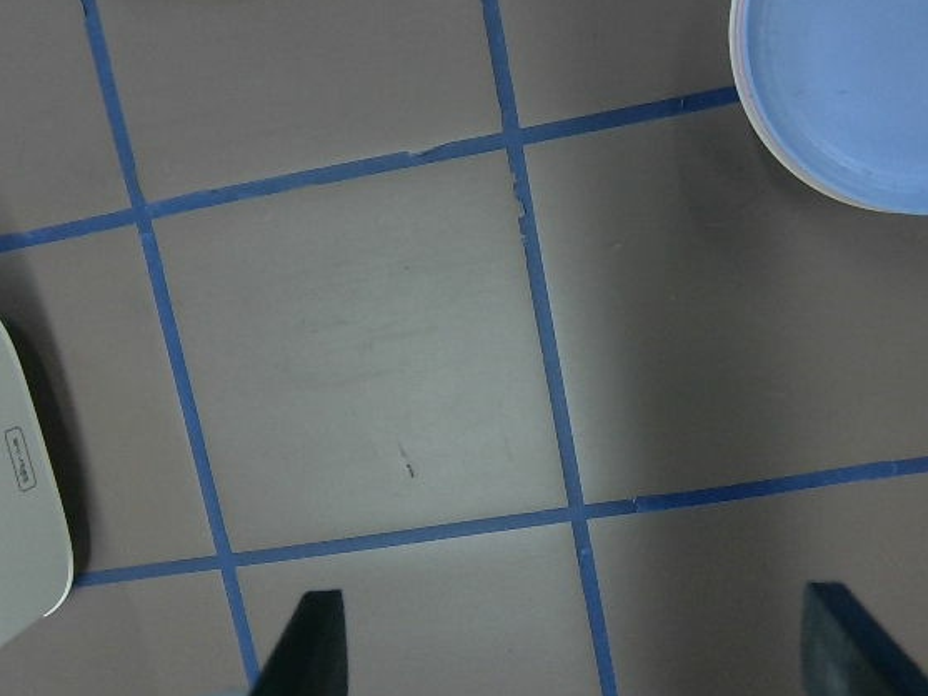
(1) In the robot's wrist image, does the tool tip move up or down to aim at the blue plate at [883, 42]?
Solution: up
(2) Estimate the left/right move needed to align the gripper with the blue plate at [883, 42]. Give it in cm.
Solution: 19 centimeters to the right
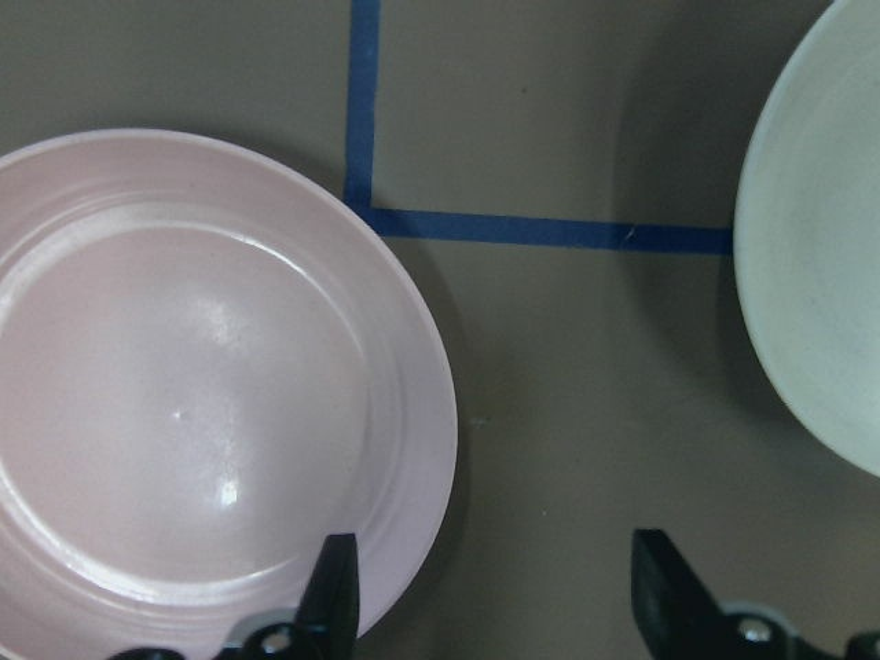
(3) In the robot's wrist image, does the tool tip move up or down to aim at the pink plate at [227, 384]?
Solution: up
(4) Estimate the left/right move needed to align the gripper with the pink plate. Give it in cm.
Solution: 9 centimeters to the left
